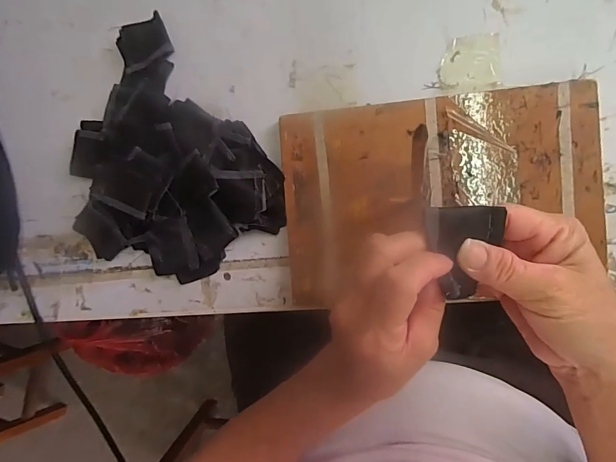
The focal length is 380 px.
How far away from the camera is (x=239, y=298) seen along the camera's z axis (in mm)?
385

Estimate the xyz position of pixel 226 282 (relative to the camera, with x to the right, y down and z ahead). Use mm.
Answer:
(-80, 52, 390)

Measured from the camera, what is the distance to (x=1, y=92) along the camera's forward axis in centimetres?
46.0

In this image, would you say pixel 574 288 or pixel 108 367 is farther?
pixel 108 367

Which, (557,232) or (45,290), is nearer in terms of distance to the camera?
(557,232)

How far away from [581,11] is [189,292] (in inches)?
17.45

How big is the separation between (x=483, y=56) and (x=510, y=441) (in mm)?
323

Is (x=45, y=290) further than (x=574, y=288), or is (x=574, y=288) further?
(x=45, y=290)

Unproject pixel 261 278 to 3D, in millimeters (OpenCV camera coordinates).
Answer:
(-45, 46, 380)

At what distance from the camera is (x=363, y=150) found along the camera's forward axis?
1.109 feet

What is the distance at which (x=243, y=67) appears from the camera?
38.1 centimetres

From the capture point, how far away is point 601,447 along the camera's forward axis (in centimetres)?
22.9

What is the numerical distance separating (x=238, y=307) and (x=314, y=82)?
9.10 inches

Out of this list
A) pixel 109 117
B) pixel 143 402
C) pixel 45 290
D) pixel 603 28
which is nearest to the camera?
pixel 603 28

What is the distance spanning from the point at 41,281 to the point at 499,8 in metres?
0.536

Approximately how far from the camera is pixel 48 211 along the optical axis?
476 millimetres

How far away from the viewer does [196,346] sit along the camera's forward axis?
1.195 meters

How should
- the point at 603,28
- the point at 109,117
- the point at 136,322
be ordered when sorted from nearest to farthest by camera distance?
the point at 603,28
the point at 109,117
the point at 136,322

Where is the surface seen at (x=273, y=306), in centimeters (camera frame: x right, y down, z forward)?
(-3.3, 7.4, 37.7)

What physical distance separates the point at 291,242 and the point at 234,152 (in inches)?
4.00

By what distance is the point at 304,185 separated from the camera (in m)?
0.354

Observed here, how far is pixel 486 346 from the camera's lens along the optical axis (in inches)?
12.67

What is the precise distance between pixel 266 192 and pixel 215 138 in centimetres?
7.2
